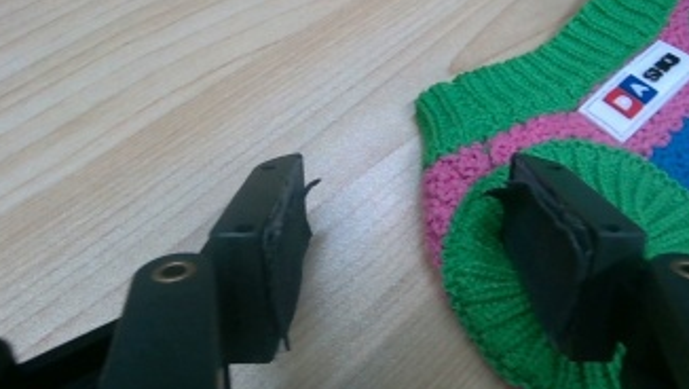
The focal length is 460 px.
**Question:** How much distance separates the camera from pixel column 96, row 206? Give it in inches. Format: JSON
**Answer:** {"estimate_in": 4.5}

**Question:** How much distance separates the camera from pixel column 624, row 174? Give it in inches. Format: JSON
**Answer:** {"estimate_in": 3.9}

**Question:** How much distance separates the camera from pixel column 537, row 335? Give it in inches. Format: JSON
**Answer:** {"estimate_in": 3.3}

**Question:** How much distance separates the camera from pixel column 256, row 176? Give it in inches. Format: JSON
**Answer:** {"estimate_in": 3.6}

